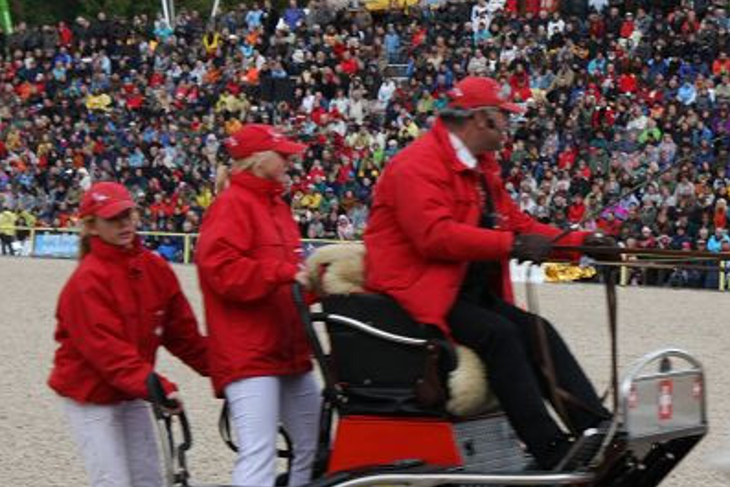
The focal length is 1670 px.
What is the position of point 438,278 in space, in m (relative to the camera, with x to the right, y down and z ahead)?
(0.24, 0.11, 5.40)

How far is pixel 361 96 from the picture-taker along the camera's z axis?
1212 inches

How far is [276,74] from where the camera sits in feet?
105

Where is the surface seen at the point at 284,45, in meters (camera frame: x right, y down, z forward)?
(-1.60, -3.92, 33.15)

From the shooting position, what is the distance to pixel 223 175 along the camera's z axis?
590 cm

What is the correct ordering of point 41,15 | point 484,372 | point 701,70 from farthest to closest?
point 41,15
point 701,70
point 484,372

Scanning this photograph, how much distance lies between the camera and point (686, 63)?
89.2ft

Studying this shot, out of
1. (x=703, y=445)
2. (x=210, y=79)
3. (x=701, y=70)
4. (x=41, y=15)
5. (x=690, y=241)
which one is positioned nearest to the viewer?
(x=703, y=445)

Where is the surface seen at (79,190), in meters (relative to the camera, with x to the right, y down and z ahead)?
(-5.21, -0.98, 31.10)

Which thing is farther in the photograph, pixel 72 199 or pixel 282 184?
pixel 72 199

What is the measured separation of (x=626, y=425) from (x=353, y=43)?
27742mm

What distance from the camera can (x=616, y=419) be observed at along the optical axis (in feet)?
16.8

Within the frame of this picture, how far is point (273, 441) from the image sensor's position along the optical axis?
18.7ft

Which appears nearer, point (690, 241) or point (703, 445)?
point (703, 445)

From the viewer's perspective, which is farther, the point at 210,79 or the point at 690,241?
the point at 210,79

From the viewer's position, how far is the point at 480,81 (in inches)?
223

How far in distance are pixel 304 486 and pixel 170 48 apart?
30.5 m

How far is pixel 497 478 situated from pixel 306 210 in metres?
22.5

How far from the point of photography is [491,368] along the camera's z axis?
5.36 m

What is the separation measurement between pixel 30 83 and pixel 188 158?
641cm

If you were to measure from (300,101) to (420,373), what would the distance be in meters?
26.2

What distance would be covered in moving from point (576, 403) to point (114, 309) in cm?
161

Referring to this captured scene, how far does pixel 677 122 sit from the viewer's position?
84.3 ft
